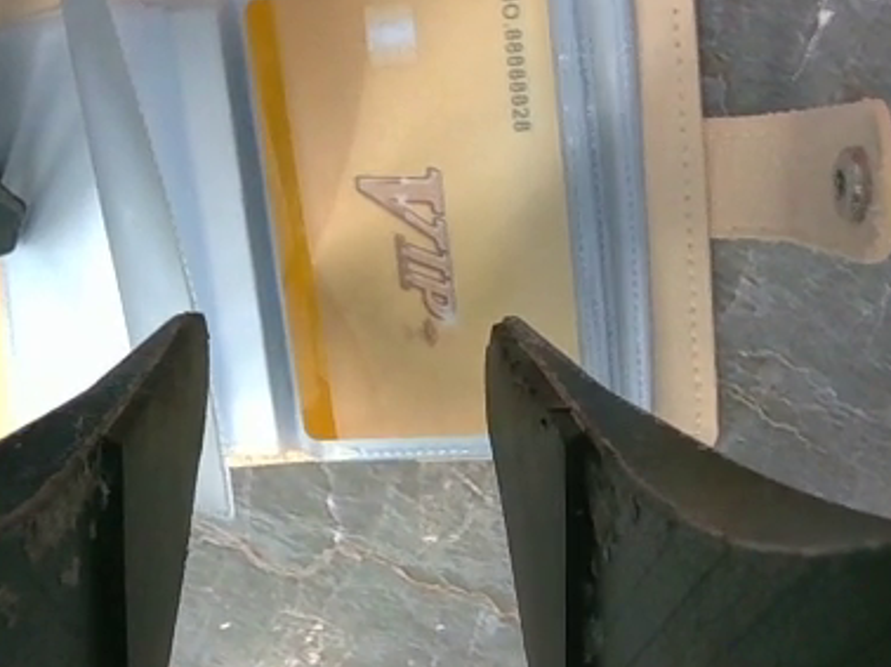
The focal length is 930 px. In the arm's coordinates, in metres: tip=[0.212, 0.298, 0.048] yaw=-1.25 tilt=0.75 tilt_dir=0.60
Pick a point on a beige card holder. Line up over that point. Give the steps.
Beige card holder: pixel (809, 177)
Spot straight below the gripper: (383, 295)
Gap right in the image ≈ 0.075 m
Gap up in the image ≈ 0.023 m
Image right, in the arm's axes = (cos(yaw), sin(yaw)) = (cos(-1.25), sin(-1.25)) = (0.315, -0.949)
Image up, in the arm's axes = (-sin(yaw), cos(yaw)) = (0.949, 0.315)
Move = gap right · image right + gap up · image up = 0.075 · (0.315, -0.949) + 0.023 · (0.949, 0.315) = (0.045, -0.064) m
Goal = tip + move = (0.212, 0.298) + (0.045, -0.064) = (0.257, 0.234) m
Distance to move = √(0.045² + (-0.064)²) = 0.078 m
Lined up to begin with (within 0.02 m)? 0.078 ≥ 0.02, so no
